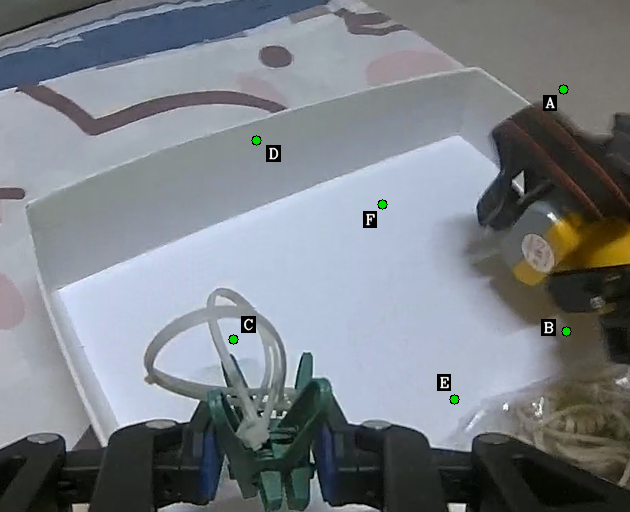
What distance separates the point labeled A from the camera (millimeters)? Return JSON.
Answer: {"answer_mm": 447}
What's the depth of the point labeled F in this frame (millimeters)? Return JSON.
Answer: {"answer_mm": 282}
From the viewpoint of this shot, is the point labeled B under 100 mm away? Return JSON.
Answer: {"answer": false}
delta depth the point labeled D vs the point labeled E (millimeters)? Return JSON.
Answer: {"answer_mm": 35}
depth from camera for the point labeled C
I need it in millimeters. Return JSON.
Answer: {"answer_mm": 217}
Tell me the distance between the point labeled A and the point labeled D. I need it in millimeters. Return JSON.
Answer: {"answer_mm": 345}
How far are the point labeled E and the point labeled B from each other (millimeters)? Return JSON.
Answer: {"answer_mm": 77}
